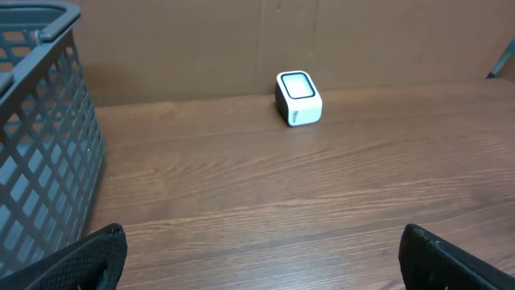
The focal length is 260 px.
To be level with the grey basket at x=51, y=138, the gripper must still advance 209 millimeters.
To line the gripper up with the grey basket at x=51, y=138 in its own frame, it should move 247 millimeters left and 55 millimeters down.
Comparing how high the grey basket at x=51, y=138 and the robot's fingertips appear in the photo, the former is higher.
